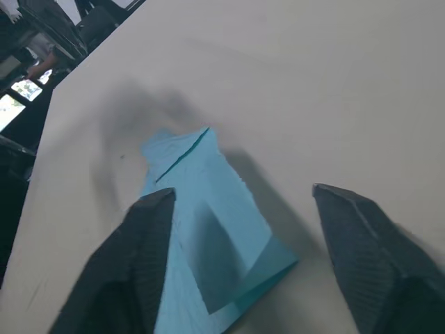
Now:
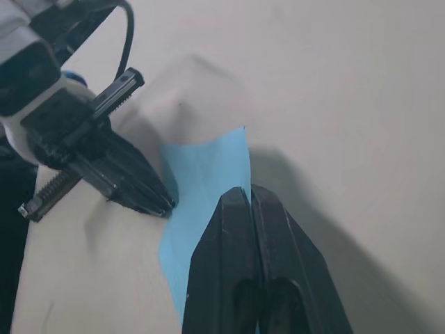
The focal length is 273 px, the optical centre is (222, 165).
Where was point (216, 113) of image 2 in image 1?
[204, 105]
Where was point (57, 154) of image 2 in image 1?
moved
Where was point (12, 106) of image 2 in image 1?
moved
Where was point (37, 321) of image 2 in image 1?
[16, 309]
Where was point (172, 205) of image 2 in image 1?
moved
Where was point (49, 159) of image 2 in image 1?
moved
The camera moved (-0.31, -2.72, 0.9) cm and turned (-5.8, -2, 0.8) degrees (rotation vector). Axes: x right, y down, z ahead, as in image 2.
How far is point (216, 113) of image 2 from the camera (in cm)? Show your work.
In image 1: (204, 105)
Lens distortion: small
With the camera's turn undone = (204, 105) rotated by (5.8, 2, -0.8) degrees = (212, 76)
Parallax in y = 76 − 113 = -37 px
Pixels from centre = 76 − 165 = -89 px
Depth = (focal length × move down − pixels from centre × move ahead) ÷ parallax = (273 × (-2.72) − (-89) × 0.9) ÷ (-37) = (-742.56 − (-80.1)) ÷ (-37) = -662.46 ÷ (-37) = 17.9 cm
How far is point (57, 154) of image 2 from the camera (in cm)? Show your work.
In image 1: it moved, so can't triangulate
Depth ≈ 15.7 cm
